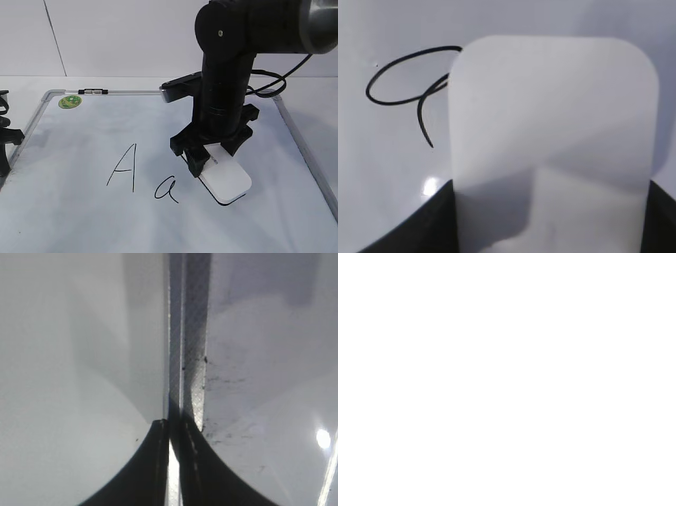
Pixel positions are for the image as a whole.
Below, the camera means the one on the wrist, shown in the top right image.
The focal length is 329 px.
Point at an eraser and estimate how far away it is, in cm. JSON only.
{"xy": [550, 142], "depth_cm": 9.7}
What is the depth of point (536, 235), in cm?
10.5
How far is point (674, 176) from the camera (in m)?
0.192
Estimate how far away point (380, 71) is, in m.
0.170
